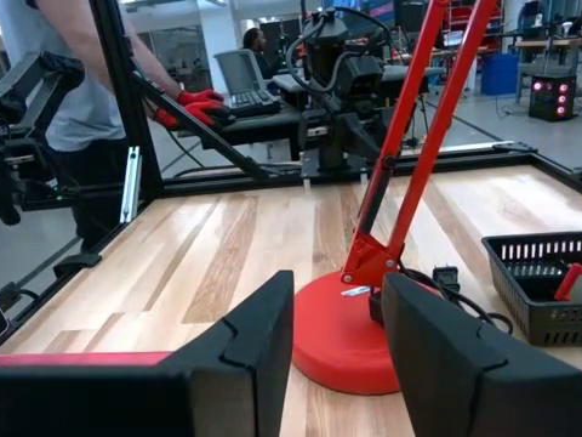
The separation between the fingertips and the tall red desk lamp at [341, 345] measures 8.6 inches.
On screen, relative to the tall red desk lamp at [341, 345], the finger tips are higher.
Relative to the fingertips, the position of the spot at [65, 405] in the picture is lower.
